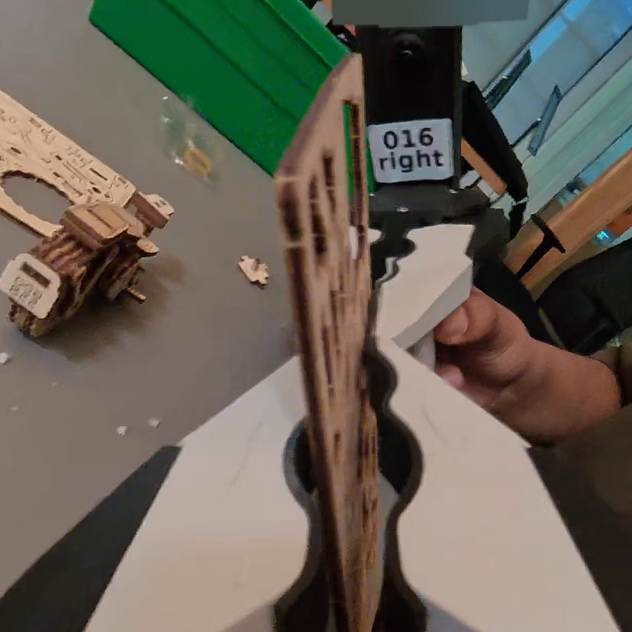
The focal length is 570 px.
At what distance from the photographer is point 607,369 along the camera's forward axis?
1.318 feet

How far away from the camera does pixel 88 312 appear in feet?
0.792

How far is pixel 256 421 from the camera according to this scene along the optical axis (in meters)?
0.100

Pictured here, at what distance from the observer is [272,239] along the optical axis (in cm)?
43.0

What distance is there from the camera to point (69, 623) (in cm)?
6.5
